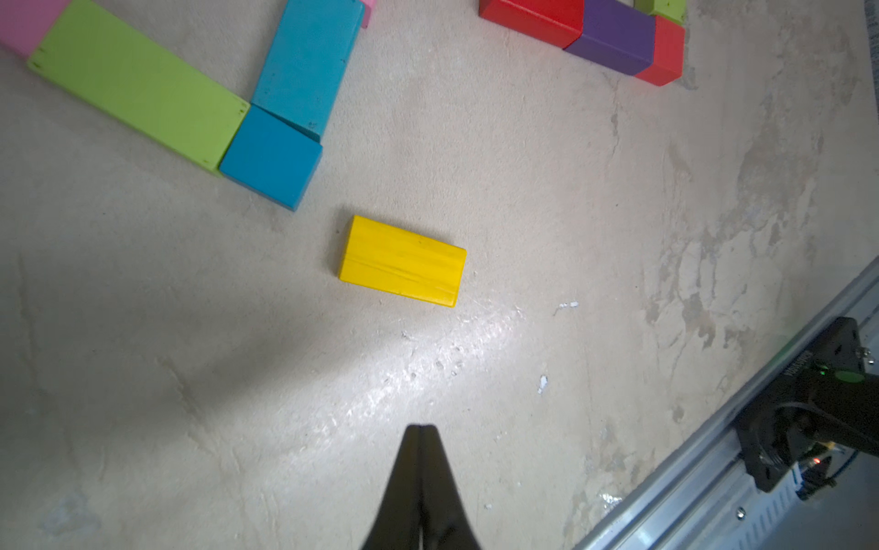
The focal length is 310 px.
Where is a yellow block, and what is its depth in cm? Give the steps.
Position in the image: (403, 261)
Endpoints: (345, 247), (461, 276)
Span in pixels = √((461 - 345)² + (276 - 247)²) = 120 px
Real span ≈ 5.7 cm
Distance = focal length × real span / span in pixels = 310 × 5.7 / 120 = 14.7 cm
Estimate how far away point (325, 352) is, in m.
0.145
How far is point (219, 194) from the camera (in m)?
0.129
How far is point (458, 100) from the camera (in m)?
0.164
